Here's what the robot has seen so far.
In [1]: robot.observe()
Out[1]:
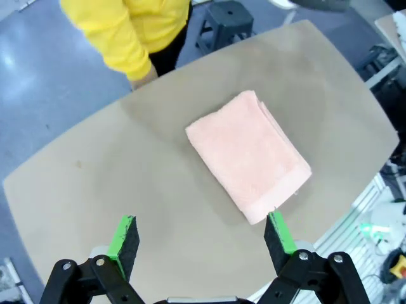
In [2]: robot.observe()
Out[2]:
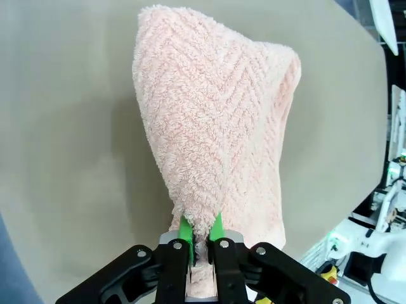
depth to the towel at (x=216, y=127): 12.8 centimeters
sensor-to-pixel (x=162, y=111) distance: 11.8 centimeters
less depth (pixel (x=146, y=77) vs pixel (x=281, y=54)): Pixel (x=146, y=77)
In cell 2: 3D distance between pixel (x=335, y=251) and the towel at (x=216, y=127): 103.0 centimeters
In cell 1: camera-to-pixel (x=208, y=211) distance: 51.6 centimeters
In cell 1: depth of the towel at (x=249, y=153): 49.8 centimeters
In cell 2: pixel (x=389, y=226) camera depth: 170.8 centimeters
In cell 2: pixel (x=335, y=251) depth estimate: 84.6 centimeters
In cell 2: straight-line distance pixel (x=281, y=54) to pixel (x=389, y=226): 252.1 centimeters
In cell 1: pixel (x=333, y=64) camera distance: 68.2 centimeters
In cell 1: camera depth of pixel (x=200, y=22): 176.5 centimeters
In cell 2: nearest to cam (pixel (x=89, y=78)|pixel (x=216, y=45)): Pixel (x=216, y=45)
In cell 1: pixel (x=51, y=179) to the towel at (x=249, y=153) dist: 48.9 centimeters
